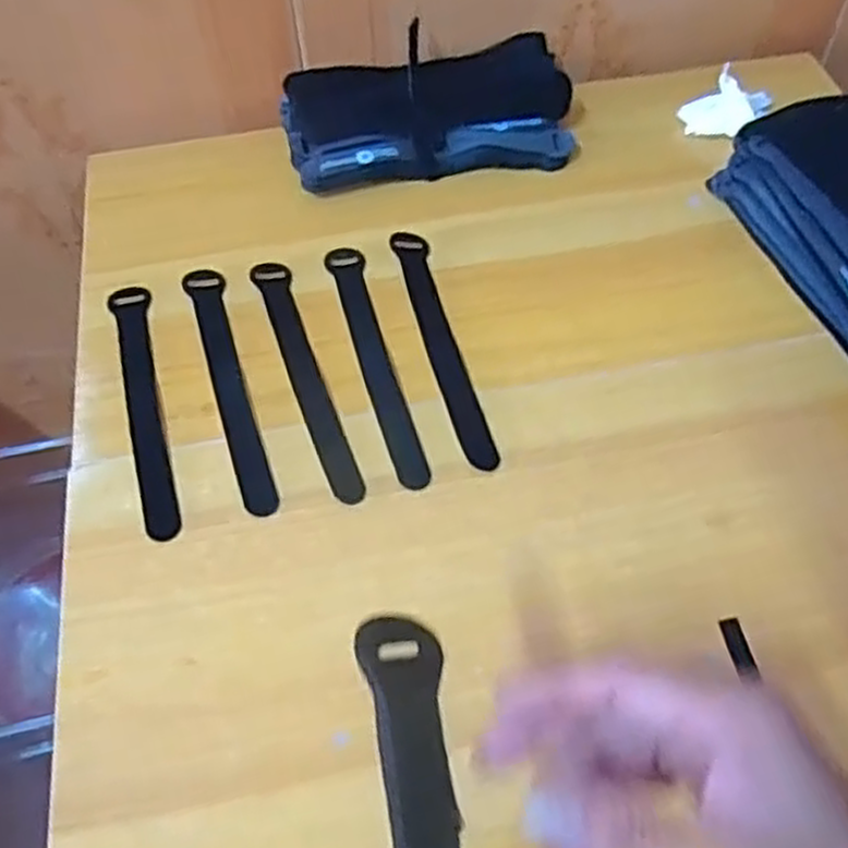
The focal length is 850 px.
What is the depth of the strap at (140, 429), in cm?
52.1
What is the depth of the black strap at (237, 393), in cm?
52.5
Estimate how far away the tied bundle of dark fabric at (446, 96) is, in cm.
63.2
